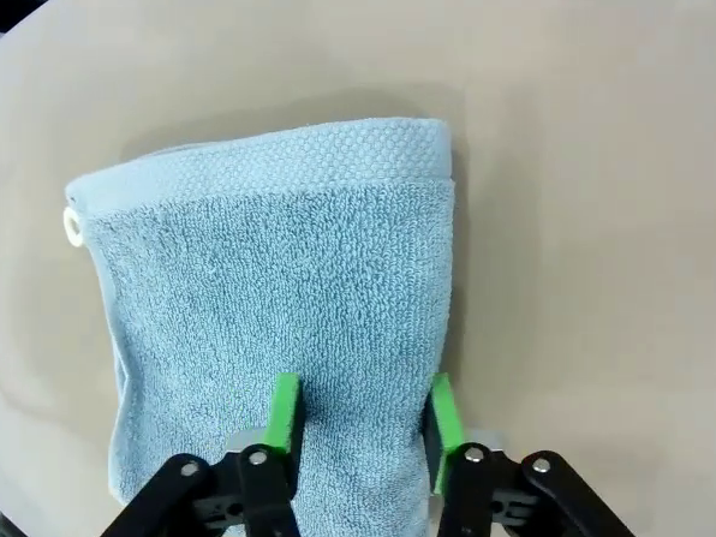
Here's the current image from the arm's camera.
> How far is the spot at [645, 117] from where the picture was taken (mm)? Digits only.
119
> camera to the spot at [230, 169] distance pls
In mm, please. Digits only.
134
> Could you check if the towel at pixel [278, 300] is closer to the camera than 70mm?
Nope.
